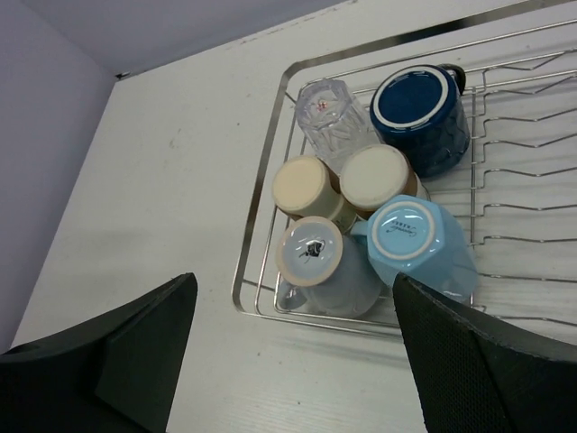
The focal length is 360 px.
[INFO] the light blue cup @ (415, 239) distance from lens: 25.4 cm.
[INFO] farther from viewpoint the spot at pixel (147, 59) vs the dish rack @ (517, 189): The spot at pixel (147, 59).
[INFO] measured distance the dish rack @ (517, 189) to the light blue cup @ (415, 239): 18.6 cm.
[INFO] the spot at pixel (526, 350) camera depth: 6.2 cm.
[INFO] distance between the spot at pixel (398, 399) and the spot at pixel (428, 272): 17.0 cm.
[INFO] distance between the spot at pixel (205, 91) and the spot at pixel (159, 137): 13.1 cm.
